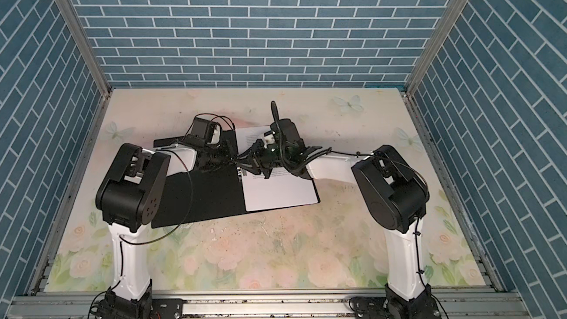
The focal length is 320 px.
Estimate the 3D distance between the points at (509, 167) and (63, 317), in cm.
115.3
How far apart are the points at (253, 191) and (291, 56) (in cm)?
51.1
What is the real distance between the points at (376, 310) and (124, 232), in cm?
61.0
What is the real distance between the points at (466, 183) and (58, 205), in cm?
124.4
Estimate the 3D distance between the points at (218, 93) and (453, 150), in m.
0.82
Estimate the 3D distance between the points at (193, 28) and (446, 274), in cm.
101.6
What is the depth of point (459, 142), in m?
1.00
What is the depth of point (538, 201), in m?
0.72
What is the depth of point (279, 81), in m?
1.27
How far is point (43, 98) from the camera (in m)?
0.90
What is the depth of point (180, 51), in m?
1.15
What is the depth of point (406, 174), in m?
0.57
